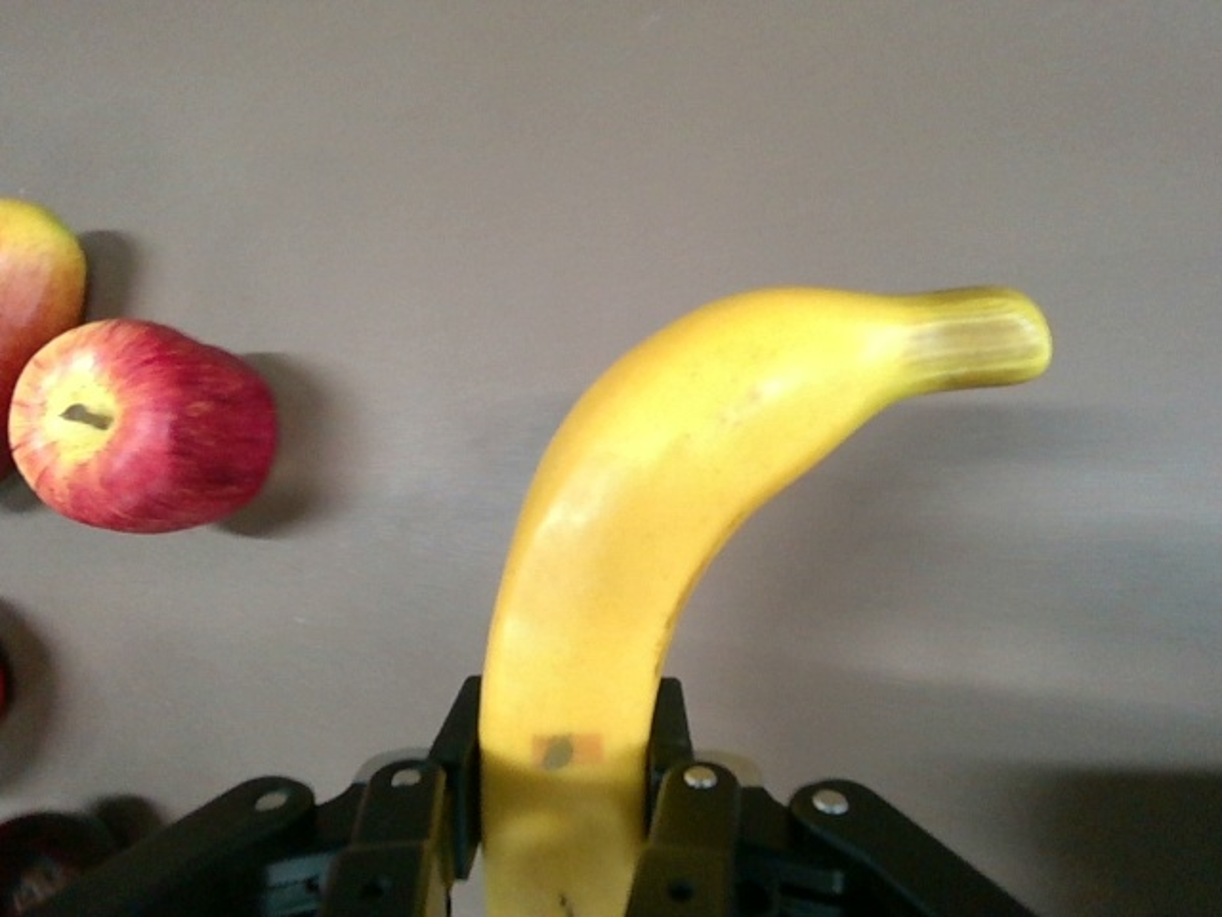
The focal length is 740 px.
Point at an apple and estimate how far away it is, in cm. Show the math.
Pixel: (142, 428)
Opposite edges: (143, 321), (143, 532)
Apparent size = 532 - 321 = 211 px
Actual size ≈ 6.6 cm
Distance from the camera = focal length · actual size / apparent size = 740 · 6.6 / 211 = 23.1 cm
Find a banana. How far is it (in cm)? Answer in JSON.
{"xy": [715, 411], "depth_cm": 12.1}
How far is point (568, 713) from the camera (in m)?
0.123
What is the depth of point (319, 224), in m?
0.284
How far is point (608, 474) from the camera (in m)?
0.122
